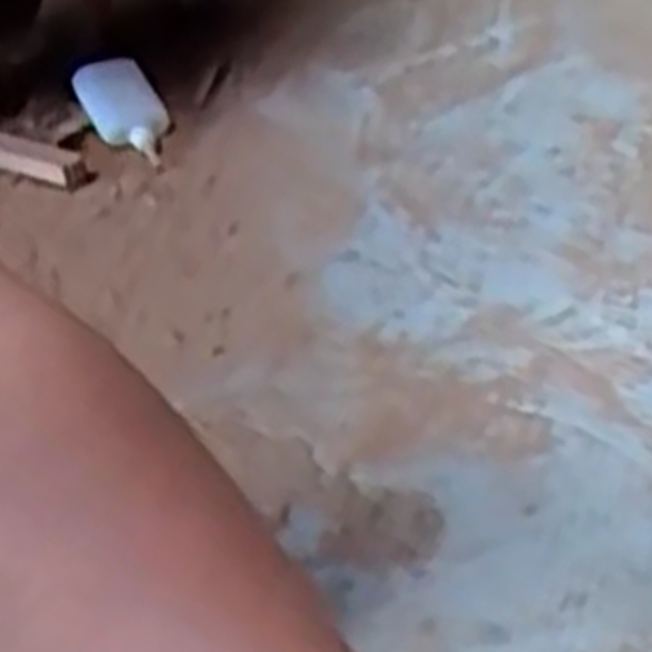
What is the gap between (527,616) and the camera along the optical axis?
0.759 metres

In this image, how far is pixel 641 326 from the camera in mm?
885

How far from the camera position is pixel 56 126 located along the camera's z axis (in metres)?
1.048

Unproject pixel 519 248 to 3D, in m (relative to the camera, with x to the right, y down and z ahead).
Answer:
(0.123, -0.049, 0.935)

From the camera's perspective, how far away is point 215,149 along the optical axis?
3.370 feet

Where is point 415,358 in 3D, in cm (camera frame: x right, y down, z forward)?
(5.3, 1.9, 88.7)

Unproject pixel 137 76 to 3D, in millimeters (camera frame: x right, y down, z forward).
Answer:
(-134, -177, 1047)

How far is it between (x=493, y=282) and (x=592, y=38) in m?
0.275

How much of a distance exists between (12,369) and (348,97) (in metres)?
0.736

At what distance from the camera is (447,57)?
1091 mm

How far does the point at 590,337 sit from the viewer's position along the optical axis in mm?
885

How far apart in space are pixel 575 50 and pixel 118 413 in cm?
80.7

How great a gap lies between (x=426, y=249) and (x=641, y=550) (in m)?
0.263

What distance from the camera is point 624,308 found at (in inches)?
35.20

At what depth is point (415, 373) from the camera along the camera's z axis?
2.871 feet

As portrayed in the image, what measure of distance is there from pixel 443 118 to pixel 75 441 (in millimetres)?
747

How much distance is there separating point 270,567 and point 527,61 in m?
0.810

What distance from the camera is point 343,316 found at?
92.3 cm
